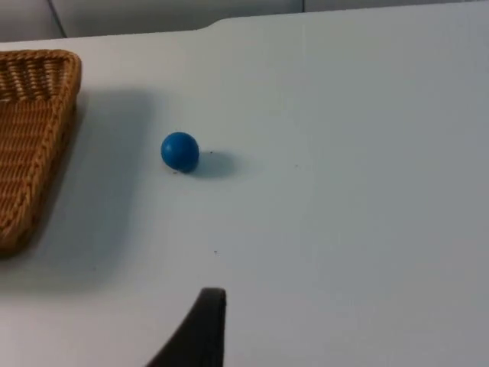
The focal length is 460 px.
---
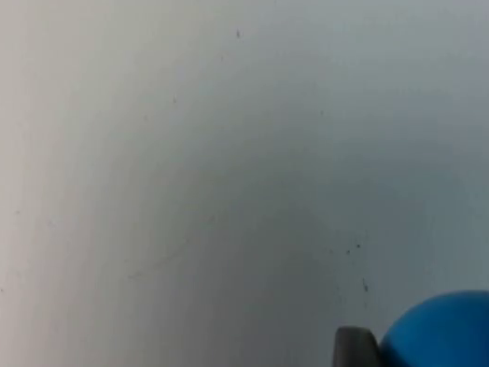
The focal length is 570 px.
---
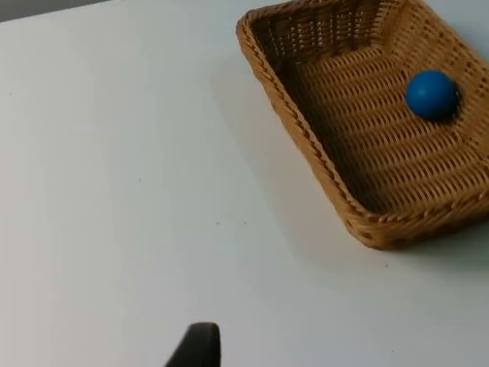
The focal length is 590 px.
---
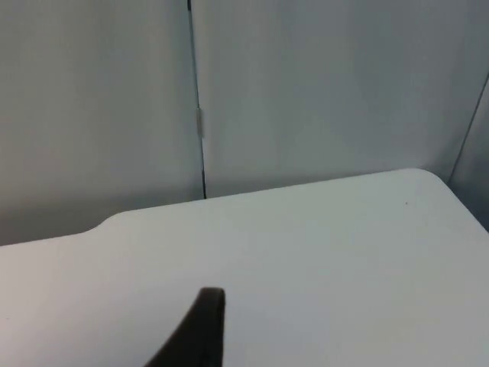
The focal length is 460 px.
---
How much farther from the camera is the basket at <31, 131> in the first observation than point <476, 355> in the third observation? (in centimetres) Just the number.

15.3

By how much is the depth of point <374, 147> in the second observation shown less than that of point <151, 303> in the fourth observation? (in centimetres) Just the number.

25.5

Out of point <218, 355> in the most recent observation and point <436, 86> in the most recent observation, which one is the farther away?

point <436, 86> in the most recent observation

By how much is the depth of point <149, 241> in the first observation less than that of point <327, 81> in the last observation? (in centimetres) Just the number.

17.6

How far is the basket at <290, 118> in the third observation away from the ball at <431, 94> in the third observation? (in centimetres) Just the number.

15.2

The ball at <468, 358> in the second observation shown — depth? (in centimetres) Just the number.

10.0

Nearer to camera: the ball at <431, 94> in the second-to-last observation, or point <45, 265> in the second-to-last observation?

point <45, 265> in the second-to-last observation

